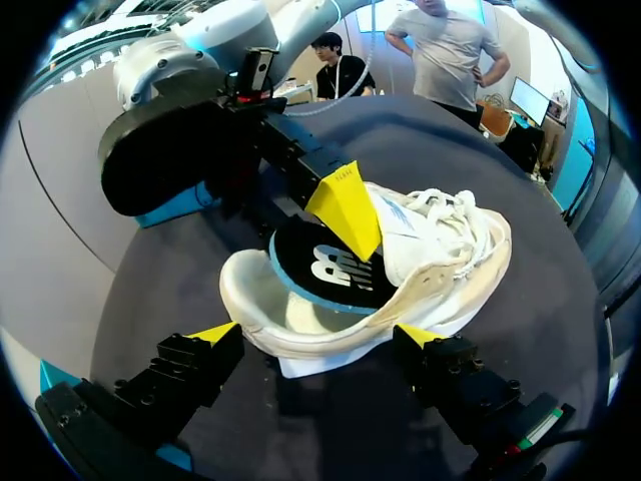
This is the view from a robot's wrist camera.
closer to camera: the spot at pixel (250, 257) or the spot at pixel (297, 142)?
spot at pixel (297, 142)

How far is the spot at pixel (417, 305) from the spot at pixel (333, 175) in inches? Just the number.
3.4

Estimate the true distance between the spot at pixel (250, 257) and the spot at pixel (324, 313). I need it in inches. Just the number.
2.3

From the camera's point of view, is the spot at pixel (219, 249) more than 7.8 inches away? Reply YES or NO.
YES

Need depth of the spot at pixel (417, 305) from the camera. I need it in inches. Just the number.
4.4

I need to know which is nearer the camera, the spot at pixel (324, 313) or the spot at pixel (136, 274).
spot at pixel (324, 313)

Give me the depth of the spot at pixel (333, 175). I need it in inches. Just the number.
3.6

